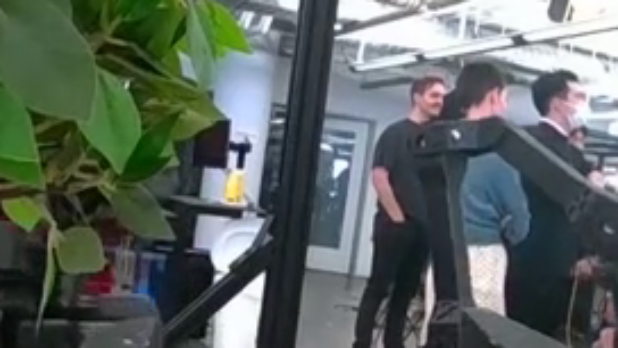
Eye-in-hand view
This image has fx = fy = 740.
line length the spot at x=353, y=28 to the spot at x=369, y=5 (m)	0.17
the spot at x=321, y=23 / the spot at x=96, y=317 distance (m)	0.40
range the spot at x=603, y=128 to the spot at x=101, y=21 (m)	4.79
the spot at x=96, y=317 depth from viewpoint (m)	0.53
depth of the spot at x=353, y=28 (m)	4.78
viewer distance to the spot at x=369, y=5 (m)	4.75
